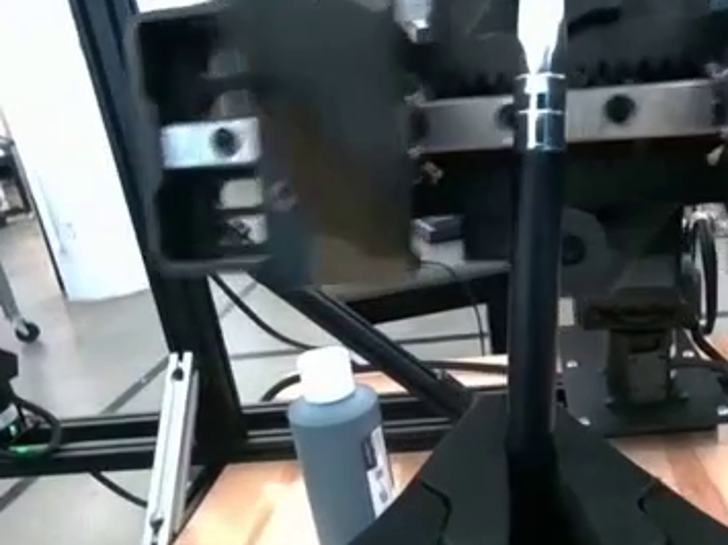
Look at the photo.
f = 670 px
Calculate the distance from the spot at (119, 511) to the thin dark paintbrush at (528, 248).
around 225.1 centimetres
Of the two, the spot at (111, 218) and the thin dark paintbrush at (528, 248), which is closest to the camera?
the thin dark paintbrush at (528, 248)
Which one's nearer, the spot at (216, 105) or the spot at (536, 70)?
the spot at (536, 70)
In terms of depth, which comes first from the camera: the spot at (119, 511) or the spot at (331, 441)?
the spot at (331, 441)
Which of the spot at (91, 447) and the spot at (407, 462) is the camera farther from?
the spot at (91, 447)
Between the spot at (331, 441) and the spot at (536, 70), how far is it?
around 28.6 centimetres
